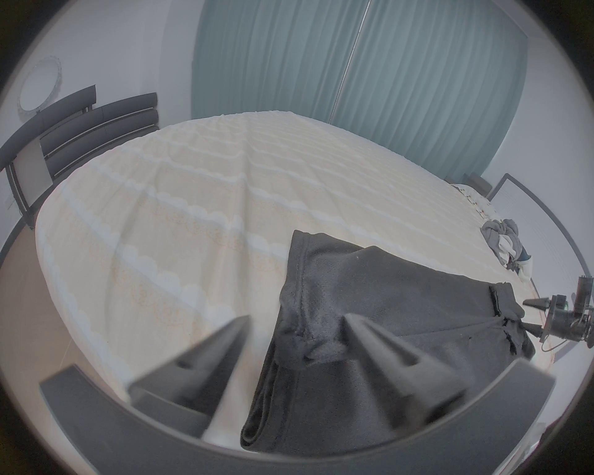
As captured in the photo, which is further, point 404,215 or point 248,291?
point 404,215

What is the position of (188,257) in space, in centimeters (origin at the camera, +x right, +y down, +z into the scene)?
(-9.1, 1.6, 12.1)

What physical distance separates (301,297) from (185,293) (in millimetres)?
89

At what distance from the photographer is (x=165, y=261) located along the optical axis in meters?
0.112

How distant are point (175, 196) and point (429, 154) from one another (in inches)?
72.18

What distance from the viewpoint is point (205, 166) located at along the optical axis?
0.225 m

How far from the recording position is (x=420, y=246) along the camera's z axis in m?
0.222

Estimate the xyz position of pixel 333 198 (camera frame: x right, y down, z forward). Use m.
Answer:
(0.058, -0.063, 0.245)

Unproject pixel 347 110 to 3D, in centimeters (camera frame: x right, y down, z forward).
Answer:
(43.7, -107.9, 110.0)

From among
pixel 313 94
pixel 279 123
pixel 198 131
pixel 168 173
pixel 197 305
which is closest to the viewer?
pixel 197 305

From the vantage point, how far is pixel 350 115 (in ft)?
3.686

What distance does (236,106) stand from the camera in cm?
131.4

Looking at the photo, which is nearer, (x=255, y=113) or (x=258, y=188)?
(x=258, y=188)

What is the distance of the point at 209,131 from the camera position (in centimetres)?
34.7

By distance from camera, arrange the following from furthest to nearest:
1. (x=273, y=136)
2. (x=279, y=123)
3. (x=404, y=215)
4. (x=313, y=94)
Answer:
(x=313, y=94), (x=279, y=123), (x=273, y=136), (x=404, y=215)

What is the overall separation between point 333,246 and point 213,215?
0.131m

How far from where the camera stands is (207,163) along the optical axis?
0.763ft

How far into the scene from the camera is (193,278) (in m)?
0.110

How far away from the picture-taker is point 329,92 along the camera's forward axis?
104.5cm

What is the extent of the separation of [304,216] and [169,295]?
15.9 centimetres

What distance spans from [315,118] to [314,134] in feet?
3.053

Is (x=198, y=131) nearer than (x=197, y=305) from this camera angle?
No

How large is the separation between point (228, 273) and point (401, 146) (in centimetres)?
167.1
